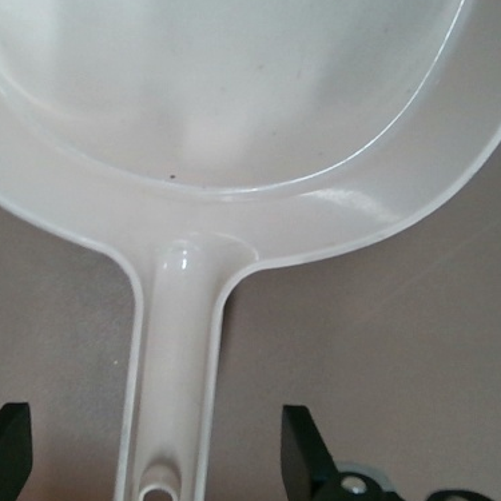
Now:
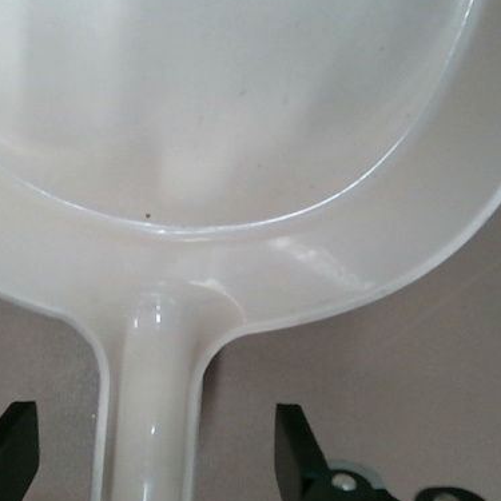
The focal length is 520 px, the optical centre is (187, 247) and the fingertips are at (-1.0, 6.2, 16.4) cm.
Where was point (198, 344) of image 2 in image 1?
[219, 280]
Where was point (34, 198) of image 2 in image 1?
[72, 158]
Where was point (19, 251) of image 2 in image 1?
[62, 200]
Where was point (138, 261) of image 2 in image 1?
[165, 214]
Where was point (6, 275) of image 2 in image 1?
[53, 218]
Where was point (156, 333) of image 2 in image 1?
[182, 275]
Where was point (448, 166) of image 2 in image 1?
[442, 132]
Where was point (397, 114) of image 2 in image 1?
[398, 88]
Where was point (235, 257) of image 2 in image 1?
[250, 213]
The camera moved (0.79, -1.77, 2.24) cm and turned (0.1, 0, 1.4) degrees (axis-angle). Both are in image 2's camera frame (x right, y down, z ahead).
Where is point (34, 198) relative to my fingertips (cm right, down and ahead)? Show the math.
Match in image 1: (72, 158)
Lens distortion: small
Corrected for the turn = (72, 158) rotated by (-0.1, 0, -1.4) degrees = (70, 162)
Shift in x = 70 − 34 = 36 px
Pixels from centre = 70 − 187 = -117 px
Depth = (focal length × move right − pixels from centre × move ahead) ÷ shift = (520 × 0.79 − (-117) × 2.24) ÷ 36 = (410.8 − (-262.08)) ÷ 36 = 672.88 ÷ 36 = 18.7 cm
Right of the camera = (x − centre x) × depth ÷ focal length = (34 − 187) × 18.7 ÷ 520 = -5.5 cm
Down from the camera = (y − centre y) × depth ÷ focal length = (198 − 247) × 18.7 ÷ 520 = -1.8 cm
From the fingertips = (right, down, depth) − fingertips = (-5.5, -1.8, 18.7) − (-1.0, 6.2, 16.4) = (-4.5, -8.0, 2.3) cm
Would the fingertips close on that exact spot? no
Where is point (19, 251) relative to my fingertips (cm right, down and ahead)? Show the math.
Match in image 1: (62, 200)
Lens distortion: small
Corrected for the turn = (62, 200) rotated by (-0.1, 0, -1.4) degrees = (61, 204)
Shift in y = 204 − 251 = -47 px
Pixels from centre = 204 − 247 = -43 px
Depth = (focal length × move down − pixels from centre × move ahead) ÷ shift = (520 × (-1.77) − (-43) × 2.24) ÷ (-47) = (-920.4 − (-96.32)) ÷ (-47) = -824.08 ÷ (-47) = 17.5 cm
Right of the camera = (x − centre x) × depth ÷ focal length = (19 − 187) × 17.5 ÷ 520 = -5.7 cm
Down from the camera = (y − centre y) × depth ÷ focal length = (251 − 247) × 17.5 ÷ 520 = 0.1 cm
From the fingertips = (right, down, depth) − fingertips = (-5.7, 0.1, 17.5) − (-1.0, 6.2, 16.4) = (-4.7, -6.1, 1.1) cm
Would the fingertips close on that exact spot? no
